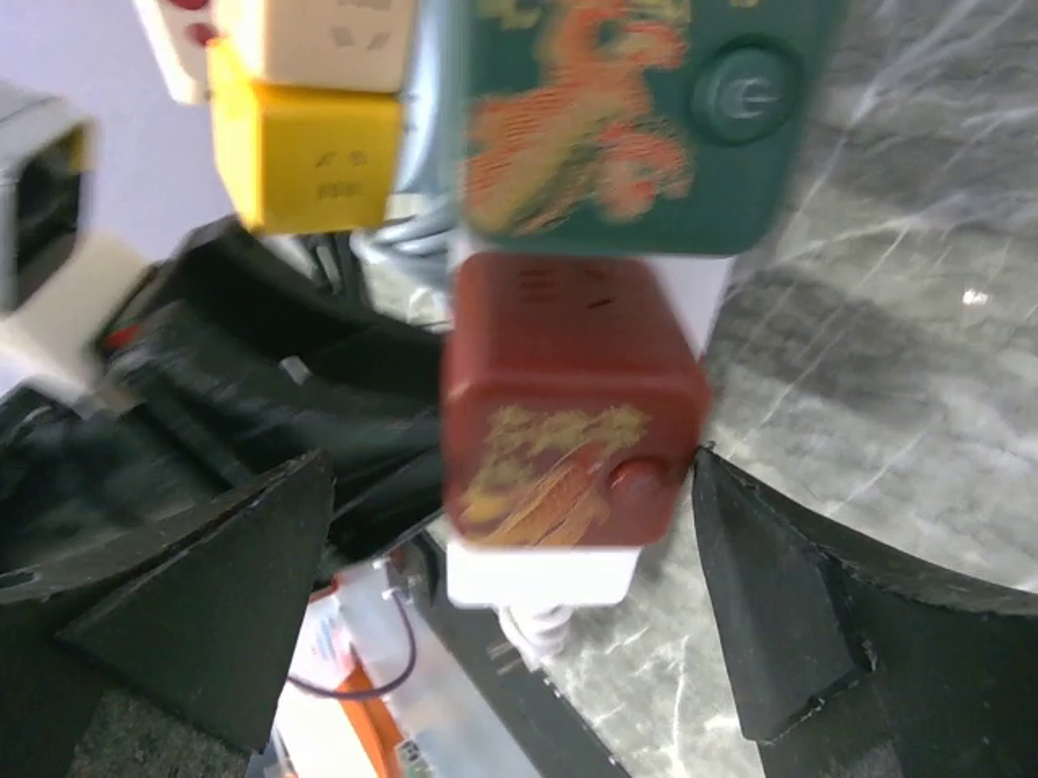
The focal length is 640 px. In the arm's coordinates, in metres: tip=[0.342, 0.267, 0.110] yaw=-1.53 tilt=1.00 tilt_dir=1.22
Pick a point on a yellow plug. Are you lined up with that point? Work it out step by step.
Yellow plug: at (304, 154)
Going straight down, the gripper lands at: (508, 465)
Gap right in the picture ≈ -0.163 m
Gap up in the picture ≈ 0.043 m
Picture right, in the arm's axes = (cos(yaw), sin(yaw)) = (cos(-1.53), sin(-1.53)) = (0.041, -0.999)
Picture up, in the arm's axes = (-sin(yaw), cos(yaw)) = (0.999, 0.041)
Move = gap right * picture right + gap up * picture up = -0.163 * (0.041, -0.999) + 0.043 * (0.999, 0.041) = (0.036, 0.165) m
New position = tip + move = (0.342, 0.267) + (0.036, 0.165) = (0.378, 0.432) m
Length of the move = sqrt(0.036^2 + 0.165^2) = 0.169 m
Lined up (within 0.02 m)? 0.169 >= 0.02, so no
